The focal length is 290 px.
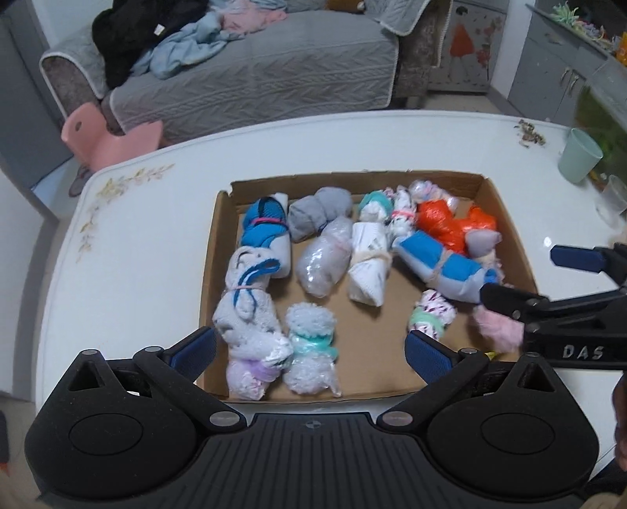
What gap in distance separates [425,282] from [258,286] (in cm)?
15.0

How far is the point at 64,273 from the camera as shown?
0.309 m

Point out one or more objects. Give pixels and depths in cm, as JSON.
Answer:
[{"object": "white worktop", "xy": [149, 235], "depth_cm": 32.5}, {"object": "shallow cardboard box", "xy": [220, 251], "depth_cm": 26.8}]

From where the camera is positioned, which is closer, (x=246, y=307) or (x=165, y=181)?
(x=246, y=307)

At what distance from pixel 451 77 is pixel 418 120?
3.416 ft

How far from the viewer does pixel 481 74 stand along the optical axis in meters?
1.016

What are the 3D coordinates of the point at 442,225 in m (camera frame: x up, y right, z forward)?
(0.046, 0.130, 0.271)

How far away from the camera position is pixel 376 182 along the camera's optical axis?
0.306m

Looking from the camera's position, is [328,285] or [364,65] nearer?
[328,285]

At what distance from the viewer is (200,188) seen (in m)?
0.355

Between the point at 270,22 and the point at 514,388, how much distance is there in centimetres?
125.6

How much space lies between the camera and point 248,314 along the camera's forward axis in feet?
0.735

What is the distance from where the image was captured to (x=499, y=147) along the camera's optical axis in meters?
0.381

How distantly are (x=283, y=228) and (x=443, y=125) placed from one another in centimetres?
33.5

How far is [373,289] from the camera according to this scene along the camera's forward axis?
0.241 metres

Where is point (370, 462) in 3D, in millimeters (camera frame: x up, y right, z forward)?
(-37, 11, 48)

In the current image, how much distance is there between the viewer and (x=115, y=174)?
0.390m

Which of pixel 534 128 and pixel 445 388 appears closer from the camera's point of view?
pixel 445 388
